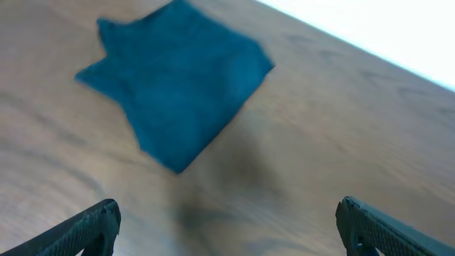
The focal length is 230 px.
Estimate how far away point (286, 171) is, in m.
0.37
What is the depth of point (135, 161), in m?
0.33
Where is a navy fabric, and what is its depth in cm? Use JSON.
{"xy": [182, 70], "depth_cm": 38.4}
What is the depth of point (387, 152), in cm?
43.3
